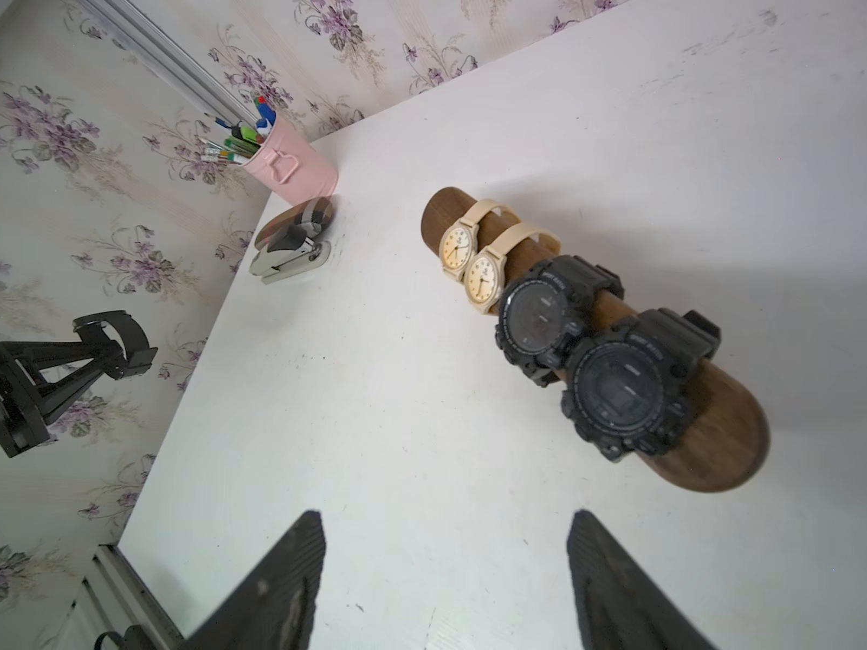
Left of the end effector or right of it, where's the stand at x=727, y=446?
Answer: For the stand at x=727, y=446, it's right.
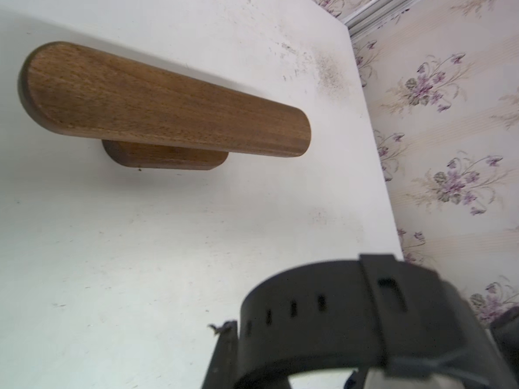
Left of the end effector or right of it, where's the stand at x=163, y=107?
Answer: For the stand at x=163, y=107, it's left.
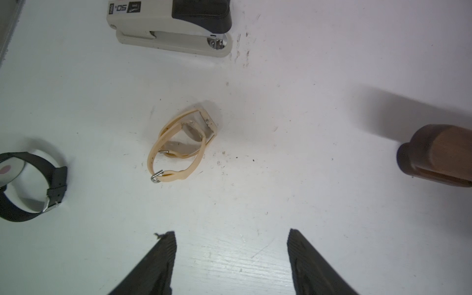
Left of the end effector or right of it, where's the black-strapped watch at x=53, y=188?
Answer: For the black-strapped watch at x=53, y=188, it's left.
